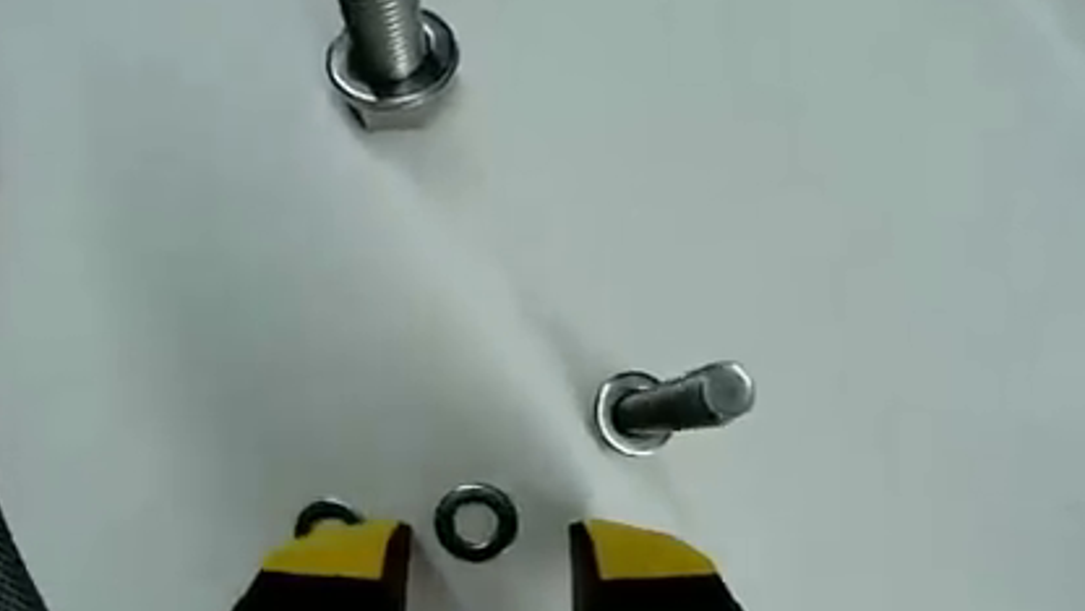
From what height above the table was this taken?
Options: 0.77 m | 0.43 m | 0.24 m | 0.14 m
0.14 m
